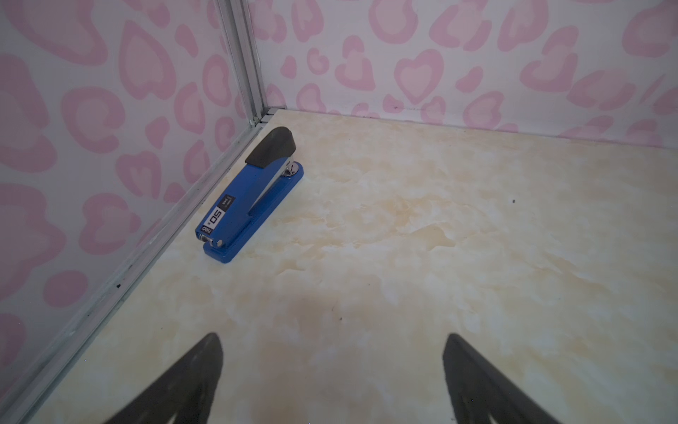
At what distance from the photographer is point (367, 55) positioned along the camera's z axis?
0.379 metres

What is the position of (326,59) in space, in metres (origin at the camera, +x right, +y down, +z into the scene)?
(-0.006, -0.239, 0.398)

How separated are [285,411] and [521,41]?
1.572 feet

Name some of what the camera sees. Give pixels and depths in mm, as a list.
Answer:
- table [440,239]: 243 mm
- blue stapler [253,194]: 242 mm

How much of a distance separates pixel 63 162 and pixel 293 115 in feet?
0.961

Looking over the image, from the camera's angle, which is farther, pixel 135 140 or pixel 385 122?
pixel 385 122

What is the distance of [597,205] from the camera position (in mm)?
266

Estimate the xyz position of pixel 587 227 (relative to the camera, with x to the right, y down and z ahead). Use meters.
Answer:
(0.268, 0.015, 0.246)

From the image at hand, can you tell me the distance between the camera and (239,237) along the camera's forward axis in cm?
24.0

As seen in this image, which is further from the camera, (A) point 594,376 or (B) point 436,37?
(B) point 436,37

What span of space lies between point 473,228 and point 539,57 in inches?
10.66

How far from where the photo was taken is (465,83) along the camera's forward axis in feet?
1.219

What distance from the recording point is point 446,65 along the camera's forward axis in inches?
14.24

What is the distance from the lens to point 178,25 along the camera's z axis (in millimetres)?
304

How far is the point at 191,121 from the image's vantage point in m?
0.349

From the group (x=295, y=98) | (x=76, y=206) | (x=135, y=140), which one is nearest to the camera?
(x=76, y=206)

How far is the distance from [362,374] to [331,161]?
0.781ft

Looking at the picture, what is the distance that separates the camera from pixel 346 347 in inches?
7.11
